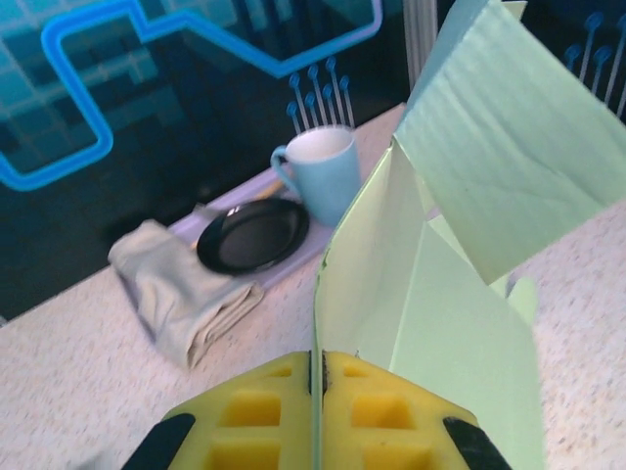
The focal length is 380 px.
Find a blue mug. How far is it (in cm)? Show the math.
Pixel: (331, 173)
Endpoints: (297, 194), (355, 143)
Size in pixels = sqrt((355 - 297)^2 + (194 - 143)^2) = 77 px
Real size ≈ 9.4 cm
Depth = focal length * real size / size in pixels = 380 * 9.4 / 77 = 46.4 cm
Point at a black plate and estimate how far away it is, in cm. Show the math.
Pixel: (259, 232)
Endpoints: (198, 252), (308, 221)
Size in pixels = sqrt((308 - 198)^2 + (252 - 221)^2) = 114 px
Real size ≈ 14.5 cm
Depth = focal length * real size / size in pixels = 380 * 14.5 / 114 = 48.3 cm
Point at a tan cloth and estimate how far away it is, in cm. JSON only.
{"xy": [190, 304], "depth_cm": 39.3}
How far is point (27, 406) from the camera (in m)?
0.39
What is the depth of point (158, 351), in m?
0.40
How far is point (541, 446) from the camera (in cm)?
25.4
